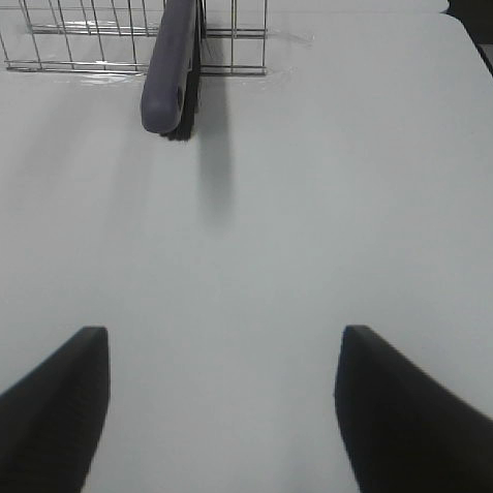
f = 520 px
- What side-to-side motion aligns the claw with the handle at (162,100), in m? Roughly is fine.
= left: 0.04
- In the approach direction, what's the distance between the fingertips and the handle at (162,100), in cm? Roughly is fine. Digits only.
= 26
